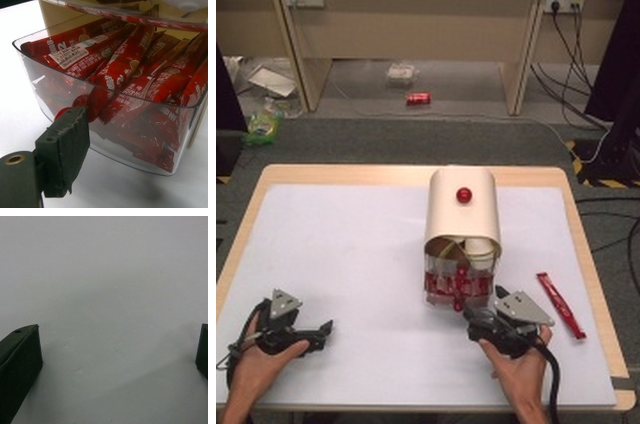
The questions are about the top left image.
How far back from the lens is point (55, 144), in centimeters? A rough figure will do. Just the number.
7
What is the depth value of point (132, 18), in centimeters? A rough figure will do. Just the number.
9
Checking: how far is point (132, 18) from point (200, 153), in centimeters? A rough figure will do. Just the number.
12
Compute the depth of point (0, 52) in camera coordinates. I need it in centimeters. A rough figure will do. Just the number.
31
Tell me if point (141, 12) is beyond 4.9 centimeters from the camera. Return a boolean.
true
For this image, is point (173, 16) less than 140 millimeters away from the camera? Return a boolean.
true
